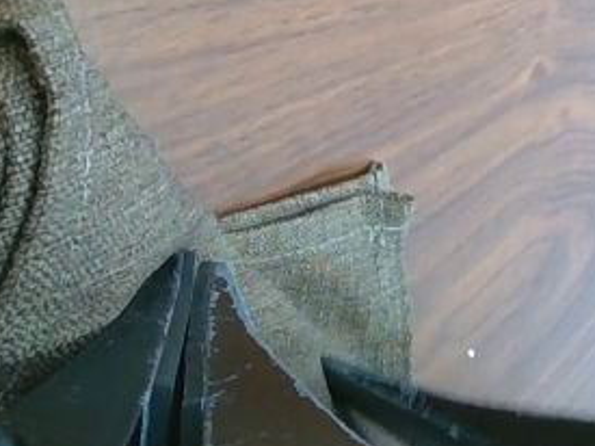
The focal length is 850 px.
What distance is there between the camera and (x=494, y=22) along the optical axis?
0.847 feet

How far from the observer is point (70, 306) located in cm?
11.5

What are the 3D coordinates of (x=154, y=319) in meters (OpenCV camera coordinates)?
(-0.019, 0.012, 0.112)

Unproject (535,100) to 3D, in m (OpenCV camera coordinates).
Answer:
(0.082, -0.043, 0.295)

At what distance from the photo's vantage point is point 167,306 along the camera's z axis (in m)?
0.12

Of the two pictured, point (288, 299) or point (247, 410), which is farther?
point (288, 299)

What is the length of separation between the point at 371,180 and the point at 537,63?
0.11 metres

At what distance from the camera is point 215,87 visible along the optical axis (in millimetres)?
168

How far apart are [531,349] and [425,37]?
163mm

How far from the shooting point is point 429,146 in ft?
0.80

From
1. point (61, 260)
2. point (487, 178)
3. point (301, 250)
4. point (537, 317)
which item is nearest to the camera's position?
point (61, 260)

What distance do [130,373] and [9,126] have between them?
0.04 meters

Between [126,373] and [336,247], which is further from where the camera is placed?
[336,247]

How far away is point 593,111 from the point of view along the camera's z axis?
0.34m

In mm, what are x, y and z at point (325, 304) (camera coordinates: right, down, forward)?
(7, 20, 217)

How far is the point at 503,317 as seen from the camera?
0.31 meters

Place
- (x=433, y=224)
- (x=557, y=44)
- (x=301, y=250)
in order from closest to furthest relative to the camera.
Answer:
(x=301, y=250)
(x=433, y=224)
(x=557, y=44)

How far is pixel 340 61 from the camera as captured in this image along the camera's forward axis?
19.9 cm

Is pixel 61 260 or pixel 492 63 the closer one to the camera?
pixel 61 260

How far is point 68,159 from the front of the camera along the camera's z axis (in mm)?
112

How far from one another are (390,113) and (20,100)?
132mm

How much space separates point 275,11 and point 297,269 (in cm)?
6.2

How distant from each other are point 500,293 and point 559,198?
0.174ft
